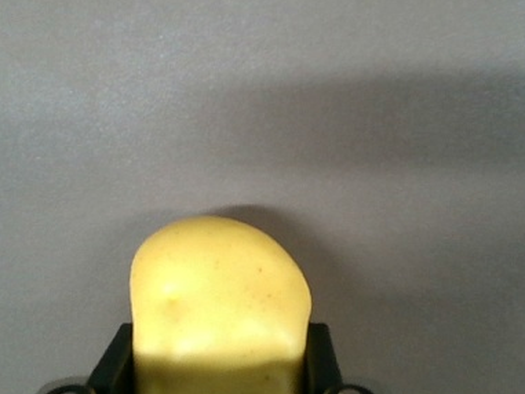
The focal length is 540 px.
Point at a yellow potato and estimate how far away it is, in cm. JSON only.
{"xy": [219, 305], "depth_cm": 13.4}
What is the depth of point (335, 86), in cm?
16.4
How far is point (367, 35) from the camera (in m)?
0.16
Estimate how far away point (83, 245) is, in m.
0.18
